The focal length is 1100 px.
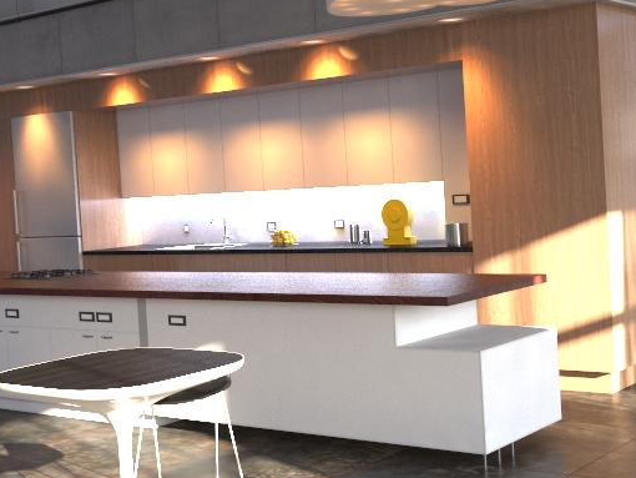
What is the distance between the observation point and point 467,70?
8136mm

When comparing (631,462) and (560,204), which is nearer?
(631,462)

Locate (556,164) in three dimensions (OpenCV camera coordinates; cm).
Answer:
(168, -53, 775)

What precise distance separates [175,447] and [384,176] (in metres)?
3.35

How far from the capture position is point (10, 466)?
22.1ft

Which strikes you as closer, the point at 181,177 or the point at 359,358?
the point at 359,358

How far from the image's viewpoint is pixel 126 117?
11274mm

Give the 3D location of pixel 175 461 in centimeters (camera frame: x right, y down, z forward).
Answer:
(-84, 132, 660)

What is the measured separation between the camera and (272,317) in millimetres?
6716

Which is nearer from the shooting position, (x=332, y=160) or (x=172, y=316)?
(x=172, y=316)

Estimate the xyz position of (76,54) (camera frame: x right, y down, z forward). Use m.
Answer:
(-2.20, -1.69, 10.09)

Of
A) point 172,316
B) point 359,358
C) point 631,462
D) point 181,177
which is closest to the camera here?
point 631,462

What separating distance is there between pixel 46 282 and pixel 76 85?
3.11m

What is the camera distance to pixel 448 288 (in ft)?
20.3

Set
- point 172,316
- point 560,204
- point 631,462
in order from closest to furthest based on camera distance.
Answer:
point 631,462 → point 172,316 → point 560,204

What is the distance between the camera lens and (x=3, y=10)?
11.8m

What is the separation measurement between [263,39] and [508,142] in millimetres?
2140

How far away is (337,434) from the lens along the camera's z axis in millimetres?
6473

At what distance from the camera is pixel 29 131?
11.3 meters

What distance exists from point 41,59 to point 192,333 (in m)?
4.38

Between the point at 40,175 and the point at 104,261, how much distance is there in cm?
119

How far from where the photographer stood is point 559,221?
7.77m

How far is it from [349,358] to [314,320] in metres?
0.32
